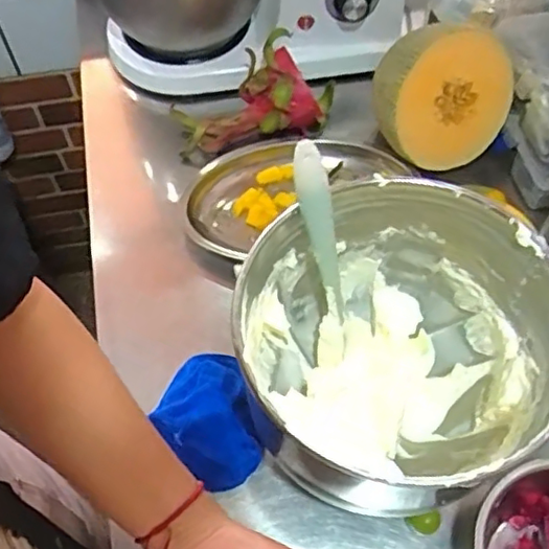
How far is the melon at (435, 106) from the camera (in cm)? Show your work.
Edges: (443, 23), (443, 172)
Physical span ~ 16.5 cm
Span in the image = 172 - 23 = 149 px
Focal length ~ 650 px
Distance from the camera = focal length * physical span / span in the image = 650 * 16.5 / 149 = 72.0 cm
